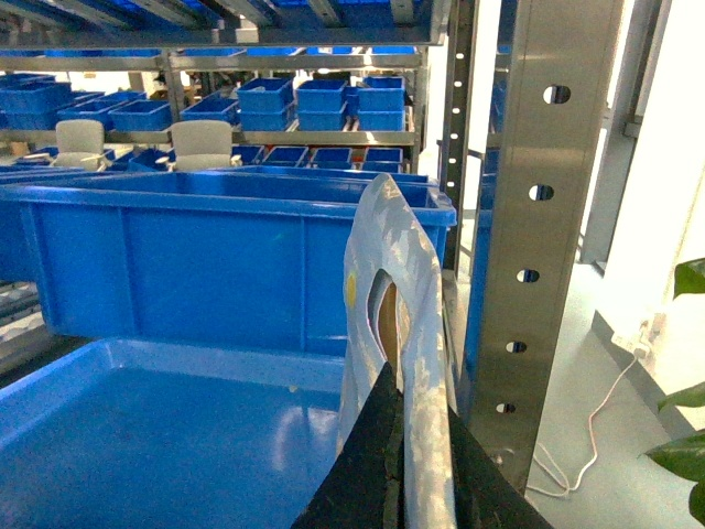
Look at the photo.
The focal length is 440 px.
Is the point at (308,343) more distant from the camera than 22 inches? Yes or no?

no

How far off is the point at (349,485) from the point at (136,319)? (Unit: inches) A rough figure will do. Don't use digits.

nineteen inches

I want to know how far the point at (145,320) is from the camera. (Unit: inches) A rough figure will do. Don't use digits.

nineteen inches

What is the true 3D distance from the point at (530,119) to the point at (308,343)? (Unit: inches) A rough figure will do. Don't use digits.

twelve inches

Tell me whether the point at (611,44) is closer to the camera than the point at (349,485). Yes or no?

no

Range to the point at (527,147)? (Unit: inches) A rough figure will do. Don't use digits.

nine inches

